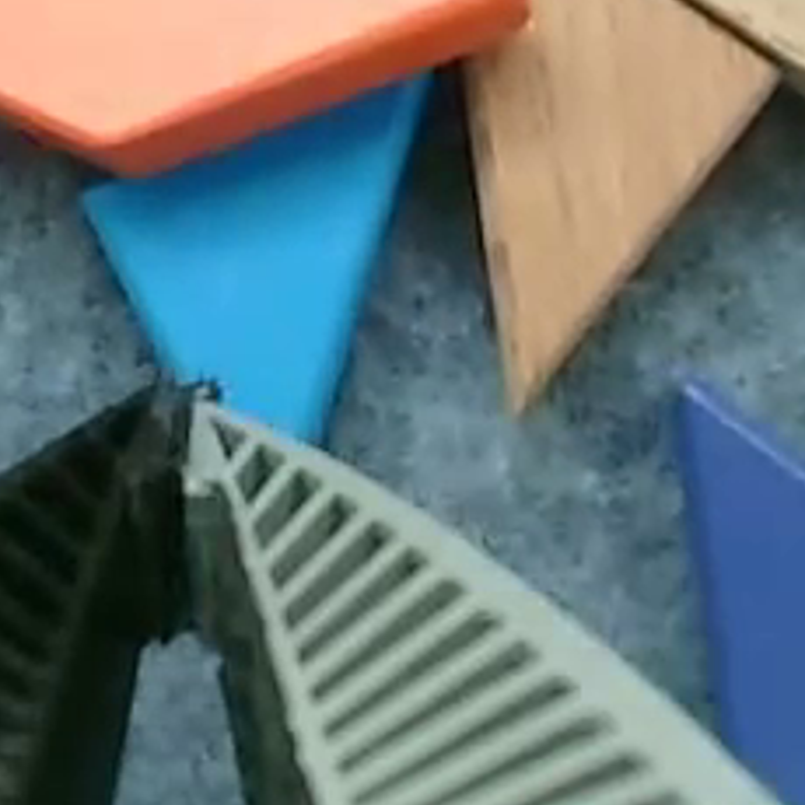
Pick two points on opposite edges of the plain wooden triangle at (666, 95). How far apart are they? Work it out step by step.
Real size: about 2.3 cm
Edges: (472, 122), (777, 80)
Size in pixels = sqrt((777 - 472)^2 + (122 - 80)^2) = 308 px
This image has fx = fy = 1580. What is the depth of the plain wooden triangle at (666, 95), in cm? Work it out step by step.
Distance = focal length * real size / size in pixels = 1580 * 2.3 / 308 = 11.8 cm
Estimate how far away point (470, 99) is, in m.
0.12
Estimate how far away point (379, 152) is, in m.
0.12
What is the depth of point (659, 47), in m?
0.12
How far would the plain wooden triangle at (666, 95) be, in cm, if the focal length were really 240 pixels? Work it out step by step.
Distance = focal length * real size / size in pixels = 240 * 2.3 / 308 = 1.8 cm
